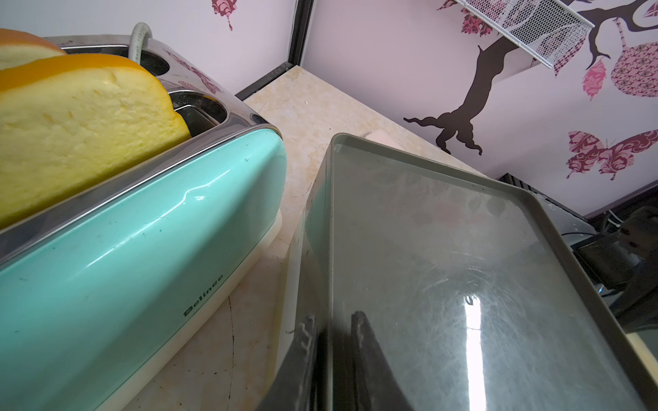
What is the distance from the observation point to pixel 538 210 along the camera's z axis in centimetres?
20.1

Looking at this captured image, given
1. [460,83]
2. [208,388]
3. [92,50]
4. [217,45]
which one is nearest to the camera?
[92,50]

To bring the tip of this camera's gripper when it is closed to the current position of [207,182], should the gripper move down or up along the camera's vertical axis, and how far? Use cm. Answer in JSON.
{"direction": "up", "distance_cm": 6.0}

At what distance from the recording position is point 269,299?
0.928ft

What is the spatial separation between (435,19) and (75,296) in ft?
2.416

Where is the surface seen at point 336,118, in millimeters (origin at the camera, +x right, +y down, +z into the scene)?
(13, -187, 569)

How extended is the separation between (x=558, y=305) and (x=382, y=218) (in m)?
0.131

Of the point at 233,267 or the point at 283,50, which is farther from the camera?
the point at 283,50

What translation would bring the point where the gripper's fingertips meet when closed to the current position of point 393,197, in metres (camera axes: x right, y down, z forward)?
(0.045, -0.052, 0.071)

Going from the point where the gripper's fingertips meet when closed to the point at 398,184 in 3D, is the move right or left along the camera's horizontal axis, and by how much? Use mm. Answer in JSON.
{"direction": "right", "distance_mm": 51}

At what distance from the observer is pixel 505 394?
0.364 feet

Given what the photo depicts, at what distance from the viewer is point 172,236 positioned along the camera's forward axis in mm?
129

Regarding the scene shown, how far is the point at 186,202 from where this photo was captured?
0.132 meters

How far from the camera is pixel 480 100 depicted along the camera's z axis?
62.6 cm

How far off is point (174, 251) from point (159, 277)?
1.7cm

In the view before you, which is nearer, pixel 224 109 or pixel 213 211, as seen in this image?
pixel 213 211

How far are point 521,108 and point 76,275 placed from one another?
0.833 metres

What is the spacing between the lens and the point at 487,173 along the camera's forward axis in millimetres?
742

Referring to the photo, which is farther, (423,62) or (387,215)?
(423,62)

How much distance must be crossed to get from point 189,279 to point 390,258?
14.2cm

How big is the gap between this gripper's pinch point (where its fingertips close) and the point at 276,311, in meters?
0.209

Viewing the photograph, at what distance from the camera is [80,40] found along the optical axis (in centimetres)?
16.3

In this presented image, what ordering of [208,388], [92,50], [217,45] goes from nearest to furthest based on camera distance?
[92,50] → [208,388] → [217,45]

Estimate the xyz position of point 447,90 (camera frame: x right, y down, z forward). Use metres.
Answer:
(0.325, -0.284, 0.639)

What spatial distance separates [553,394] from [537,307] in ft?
0.150

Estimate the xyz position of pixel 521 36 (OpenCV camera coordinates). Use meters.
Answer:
(0.426, -0.341, 0.511)

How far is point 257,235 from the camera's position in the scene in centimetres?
26.2
